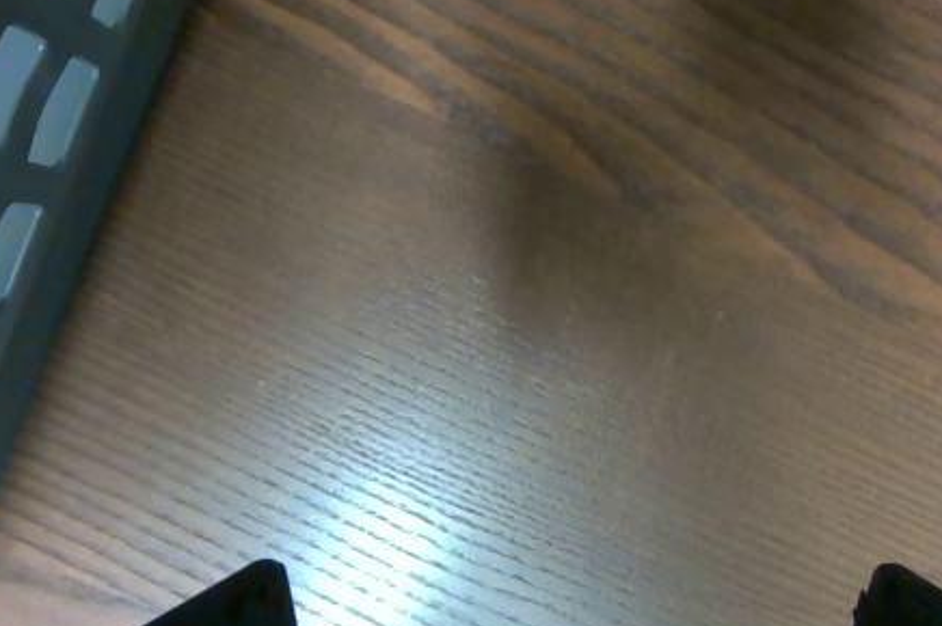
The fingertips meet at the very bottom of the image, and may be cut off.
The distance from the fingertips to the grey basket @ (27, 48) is 6 inches.
